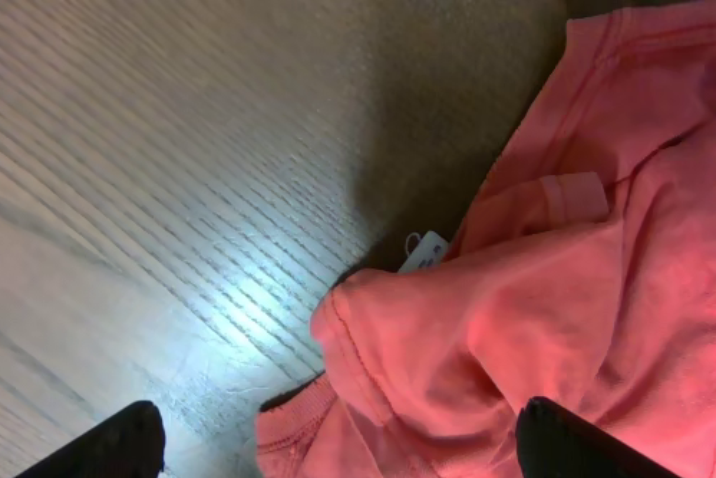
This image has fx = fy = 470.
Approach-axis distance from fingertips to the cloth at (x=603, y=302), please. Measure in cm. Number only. 5
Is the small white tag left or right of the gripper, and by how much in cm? right: 4
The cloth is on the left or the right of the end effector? right
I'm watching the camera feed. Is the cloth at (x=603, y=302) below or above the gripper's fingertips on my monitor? above
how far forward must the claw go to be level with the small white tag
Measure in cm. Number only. 10
